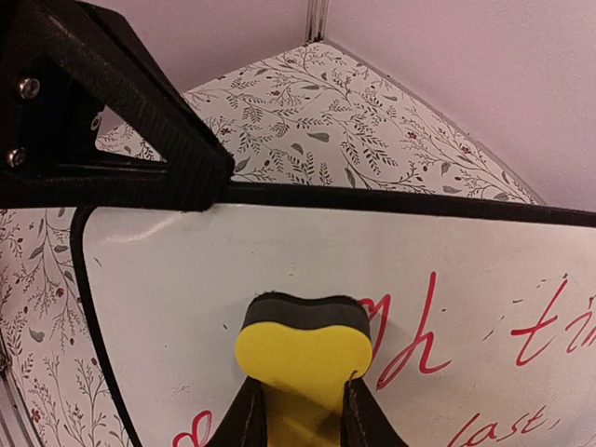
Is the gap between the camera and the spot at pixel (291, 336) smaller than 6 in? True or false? true
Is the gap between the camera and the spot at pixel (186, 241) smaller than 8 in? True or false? true
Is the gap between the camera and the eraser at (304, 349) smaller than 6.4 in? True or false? true
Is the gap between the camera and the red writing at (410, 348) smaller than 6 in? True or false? true
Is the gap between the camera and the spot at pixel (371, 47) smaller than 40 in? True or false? true
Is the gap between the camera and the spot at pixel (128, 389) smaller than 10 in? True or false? true
